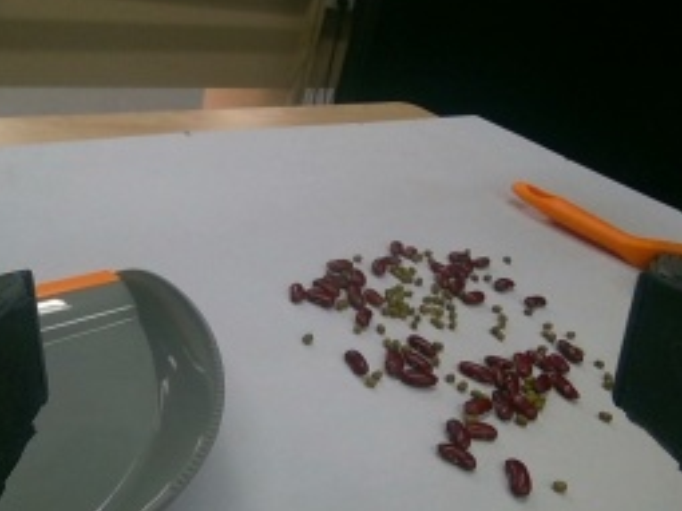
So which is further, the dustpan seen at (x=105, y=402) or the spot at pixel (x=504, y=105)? Of the dustpan seen at (x=105, y=402) and the spot at pixel (x=504, y=105), the more remote from the camera is the spot at pixel (x=504, y=105).
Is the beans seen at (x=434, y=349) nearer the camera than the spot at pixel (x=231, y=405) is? No
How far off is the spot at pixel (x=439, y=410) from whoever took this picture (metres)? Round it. Looking through the camera, the spot at pixel (x=439, y=410) is about 0.26 metres away.
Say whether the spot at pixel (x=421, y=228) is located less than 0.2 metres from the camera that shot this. No
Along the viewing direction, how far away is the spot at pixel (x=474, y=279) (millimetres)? The distance between the lens and the spot at pixel (x=474, y=279) is 372 millimetres.
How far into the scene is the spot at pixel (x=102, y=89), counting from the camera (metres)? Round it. From the lens, the spot at pixel (x=102, y=89) is about 1.49 metres away.
